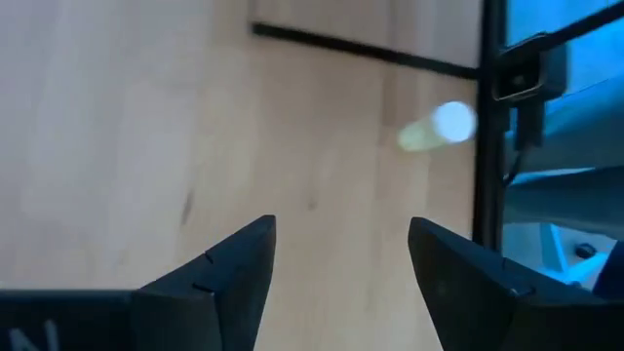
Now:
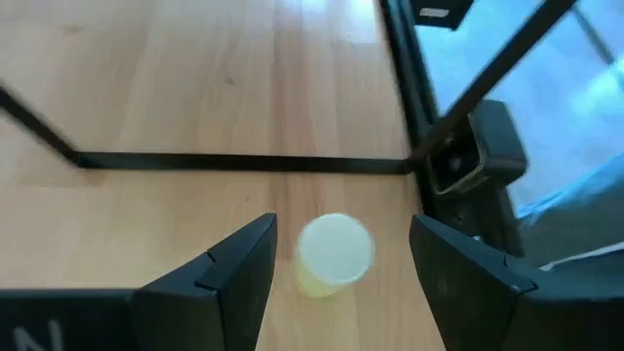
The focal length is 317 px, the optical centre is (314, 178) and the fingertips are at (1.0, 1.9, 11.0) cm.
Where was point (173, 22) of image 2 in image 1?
out of view
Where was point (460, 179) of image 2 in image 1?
[516, 93]
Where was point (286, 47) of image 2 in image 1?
out of view
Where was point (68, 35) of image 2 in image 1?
out of view
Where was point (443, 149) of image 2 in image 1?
[510, 66]
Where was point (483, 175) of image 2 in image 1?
[532, 92]
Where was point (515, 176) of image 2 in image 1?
[554, 96]
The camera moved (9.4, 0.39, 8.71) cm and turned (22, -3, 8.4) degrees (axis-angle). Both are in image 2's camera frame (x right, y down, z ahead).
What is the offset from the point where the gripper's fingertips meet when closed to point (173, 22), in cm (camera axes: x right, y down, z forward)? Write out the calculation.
Same point in image 1: out of view, so can't triangulate
Estimated depth ≈ 25.1 cm
Right of the camera ≈ -11.4 cm
Down from the camera ≈ -12.5 cm
Offset = (right, down, depth) - fingertips = (-11.4, -12.5, 25.1) - (1.0, 1.9, 11.0) = (-12.4, -14.4, 14.1) cm
Between the fingers? no
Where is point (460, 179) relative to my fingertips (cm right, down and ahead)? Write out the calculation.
Same point in image 1: (516, 93)
Lens distortion: small
With the camera's turn undone = (516, 93) rotated by (-22, 3, -8.4) degrees = (525, 186)
Parallax in x = 525 - 460 = 65 px
Pixels from centre = 525 - 314 = 211 px
Depth = (focal length · move right - pixels from centre · move ahead) / parallax = (317 · 9.4 - 211 · 8.71) / 65 = (2979.8 - 1837.81) / 65 = 1141.99 / 65 = 17.6 cm
Right of the camera = (x - centre x) · depth / focal length = (460 - 314) · 17.6 / 317 = 8.1 cm
Down from the camera = (y - centre y) · depth / focal length = (179 - 178) · 17.6 / 317 = 0.1 cm
Offset = (right, down, depth) - fingertips = (8.1, 0.1, 17.6) - (1.0, 1.9, 11.0) = (7.1, -1.8, 6.6) cm
Between the fingers? no
